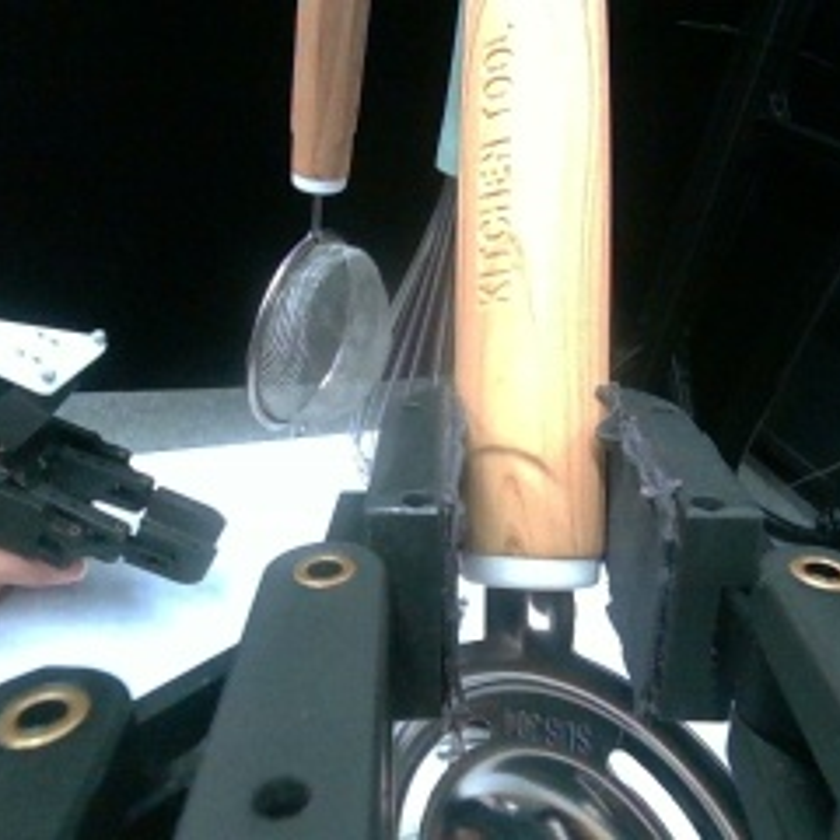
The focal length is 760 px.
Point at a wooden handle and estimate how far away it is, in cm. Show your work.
Location: (533, 85)
Endpoints: (456, 294), (607, 294)
Size in the image = 607 - 456 = 151 px
Physical size ≈ 2.2 cm
Depth = focal length × physical size / size in the image = 760 × 2.2 / 151 = 11.1 cm
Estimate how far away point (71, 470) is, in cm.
37.5
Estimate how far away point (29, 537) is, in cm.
33.4
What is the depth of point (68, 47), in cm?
106.3
